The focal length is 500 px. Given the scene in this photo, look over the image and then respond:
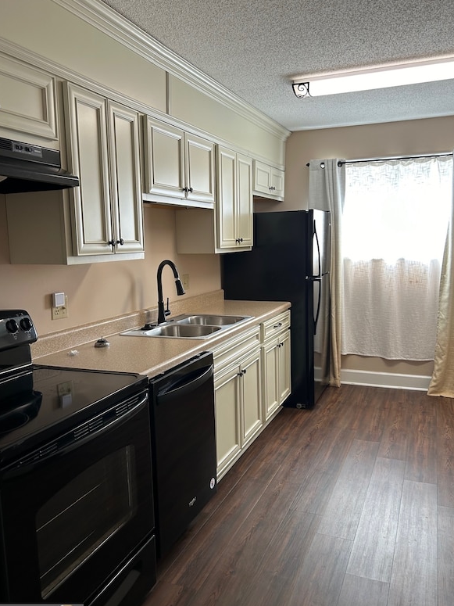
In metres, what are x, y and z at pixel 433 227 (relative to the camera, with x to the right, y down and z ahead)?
(1.84, -0.68, 4.43)

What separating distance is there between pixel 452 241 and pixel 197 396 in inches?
118

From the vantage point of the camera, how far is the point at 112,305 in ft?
9.51

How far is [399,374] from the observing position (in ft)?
15.6

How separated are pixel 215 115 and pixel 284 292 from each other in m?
1.52

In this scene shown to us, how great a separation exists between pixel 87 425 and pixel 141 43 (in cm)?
191

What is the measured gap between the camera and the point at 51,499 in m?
1.50

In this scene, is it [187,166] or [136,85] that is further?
[187,166]

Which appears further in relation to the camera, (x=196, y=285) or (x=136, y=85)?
(x=196, y=285)

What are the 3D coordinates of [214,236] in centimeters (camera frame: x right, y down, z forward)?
(-9, -46, 343)

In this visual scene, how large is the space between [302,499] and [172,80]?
2465 millimetres

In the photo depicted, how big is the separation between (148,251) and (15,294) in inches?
45.4

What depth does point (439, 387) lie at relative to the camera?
14.8ft

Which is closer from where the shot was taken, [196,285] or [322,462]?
[322,462]

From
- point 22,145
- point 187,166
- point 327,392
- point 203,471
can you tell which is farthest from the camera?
point 327,392

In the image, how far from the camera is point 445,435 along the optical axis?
3.60m

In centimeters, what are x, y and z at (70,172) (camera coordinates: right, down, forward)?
(-65, -54, 208)

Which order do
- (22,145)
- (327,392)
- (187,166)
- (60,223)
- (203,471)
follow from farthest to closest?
1. (327,392)
2. (187,166)
3. (203,471)
4. (60,223)
5. (22,145)

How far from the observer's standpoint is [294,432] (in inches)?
148

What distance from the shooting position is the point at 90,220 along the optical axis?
2.18 meters

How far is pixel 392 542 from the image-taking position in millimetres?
2371

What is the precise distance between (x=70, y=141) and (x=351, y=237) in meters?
3.20

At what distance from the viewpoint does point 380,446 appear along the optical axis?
136 inches
